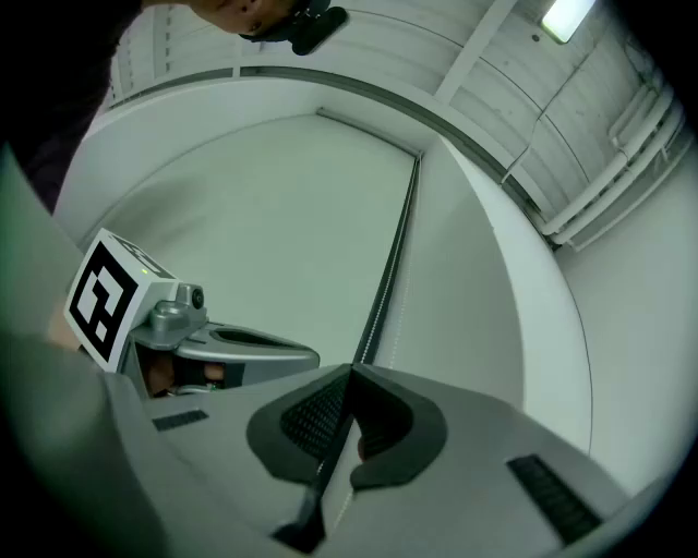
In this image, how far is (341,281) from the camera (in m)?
0.305

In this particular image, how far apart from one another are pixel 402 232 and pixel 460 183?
0.681 feet

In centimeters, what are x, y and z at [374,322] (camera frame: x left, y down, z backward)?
(-4.2, 7.7, -29.1)

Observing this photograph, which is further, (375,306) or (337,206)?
(337,206)

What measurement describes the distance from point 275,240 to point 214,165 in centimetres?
36.3

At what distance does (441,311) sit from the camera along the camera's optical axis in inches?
6.89

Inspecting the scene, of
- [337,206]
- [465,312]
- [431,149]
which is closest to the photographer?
[465,312]

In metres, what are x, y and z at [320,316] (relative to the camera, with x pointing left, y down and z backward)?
(0.051, 0.061, -0.265)

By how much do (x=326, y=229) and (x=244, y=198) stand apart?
0.679 ft

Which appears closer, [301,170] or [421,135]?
[301,170]

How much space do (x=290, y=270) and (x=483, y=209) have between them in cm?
30.8

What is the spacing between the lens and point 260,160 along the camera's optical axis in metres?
0.398

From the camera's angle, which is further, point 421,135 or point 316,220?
point 421,135

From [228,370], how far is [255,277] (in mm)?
203

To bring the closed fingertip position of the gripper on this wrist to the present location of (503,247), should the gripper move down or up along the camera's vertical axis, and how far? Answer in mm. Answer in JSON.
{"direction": "up", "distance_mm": 84}

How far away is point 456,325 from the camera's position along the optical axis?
0.144 metres

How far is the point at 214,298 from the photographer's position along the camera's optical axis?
219 mm

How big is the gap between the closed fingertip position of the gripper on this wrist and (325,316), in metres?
0.166

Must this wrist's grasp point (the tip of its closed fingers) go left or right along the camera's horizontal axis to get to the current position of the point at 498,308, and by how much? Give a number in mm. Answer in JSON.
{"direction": "right", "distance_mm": 126}

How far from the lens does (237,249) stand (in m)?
0.267

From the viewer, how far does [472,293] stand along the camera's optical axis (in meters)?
0.140

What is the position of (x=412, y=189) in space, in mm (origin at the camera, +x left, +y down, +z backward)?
(-252, -372, -603)

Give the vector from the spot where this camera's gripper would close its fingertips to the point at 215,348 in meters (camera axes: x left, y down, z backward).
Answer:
(0.086, -0.006, 0.017)

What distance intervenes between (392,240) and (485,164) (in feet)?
4.015

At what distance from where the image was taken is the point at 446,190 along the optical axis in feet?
0.984

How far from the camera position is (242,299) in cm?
23.6

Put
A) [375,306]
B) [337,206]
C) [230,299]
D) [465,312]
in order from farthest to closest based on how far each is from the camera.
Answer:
1. [337,206]
2. [375,306]
3. [230,299]
4. [465,312]
